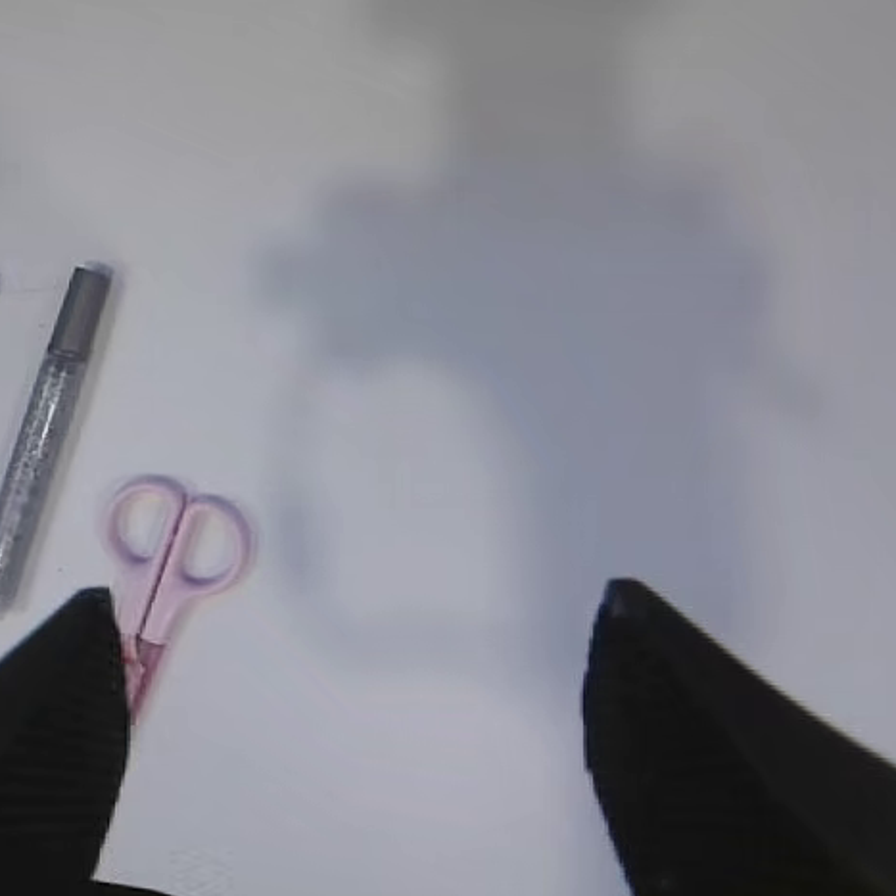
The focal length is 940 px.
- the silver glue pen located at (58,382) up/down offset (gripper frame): down 5.5 centimeters
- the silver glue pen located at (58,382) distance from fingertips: 24.1 centimeters
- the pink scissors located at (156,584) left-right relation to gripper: left
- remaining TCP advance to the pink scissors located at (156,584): 18.2 centimeters
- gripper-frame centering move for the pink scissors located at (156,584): left 6.6 centimeters; down 12.1 centimeters
